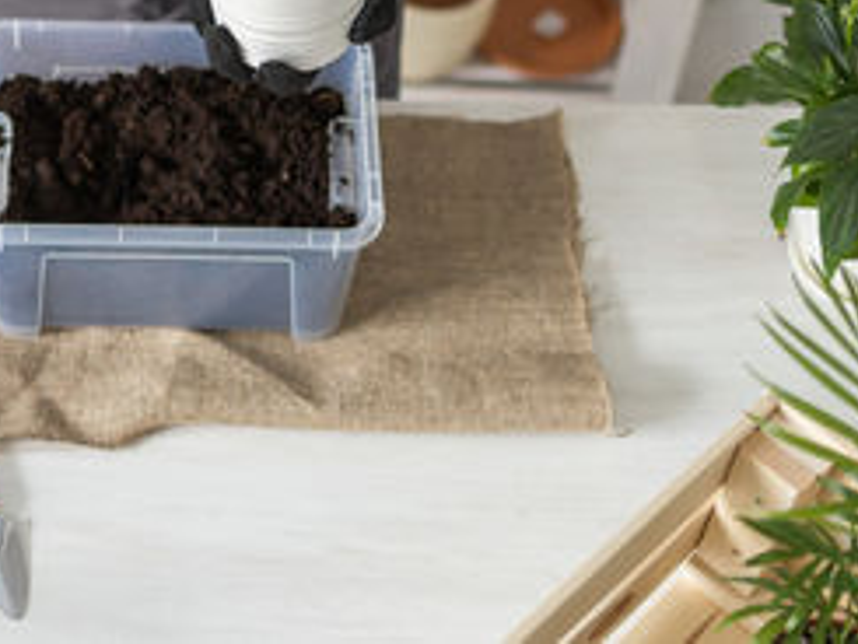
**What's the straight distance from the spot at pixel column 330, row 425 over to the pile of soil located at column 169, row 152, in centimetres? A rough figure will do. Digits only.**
23

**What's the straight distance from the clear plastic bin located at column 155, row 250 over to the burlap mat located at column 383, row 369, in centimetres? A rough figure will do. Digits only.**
20

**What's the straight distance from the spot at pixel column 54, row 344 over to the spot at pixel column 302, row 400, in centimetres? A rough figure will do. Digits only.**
19

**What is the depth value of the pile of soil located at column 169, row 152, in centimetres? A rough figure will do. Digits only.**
154

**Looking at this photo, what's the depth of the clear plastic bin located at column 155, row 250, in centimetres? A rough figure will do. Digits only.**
150

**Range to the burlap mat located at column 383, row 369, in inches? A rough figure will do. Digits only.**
62

